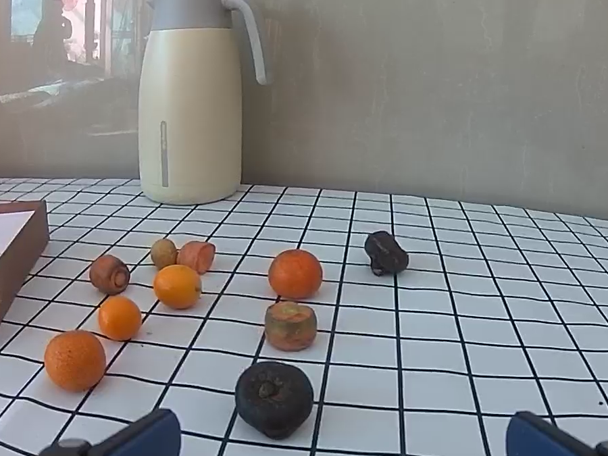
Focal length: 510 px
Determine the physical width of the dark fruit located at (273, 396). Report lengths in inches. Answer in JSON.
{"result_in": 1.7}
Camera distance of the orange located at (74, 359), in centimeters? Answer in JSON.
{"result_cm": 26.3}
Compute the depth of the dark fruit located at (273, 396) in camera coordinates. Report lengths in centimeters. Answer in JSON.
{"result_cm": 25.9}
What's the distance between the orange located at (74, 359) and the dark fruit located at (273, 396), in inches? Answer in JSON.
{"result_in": 4.8}
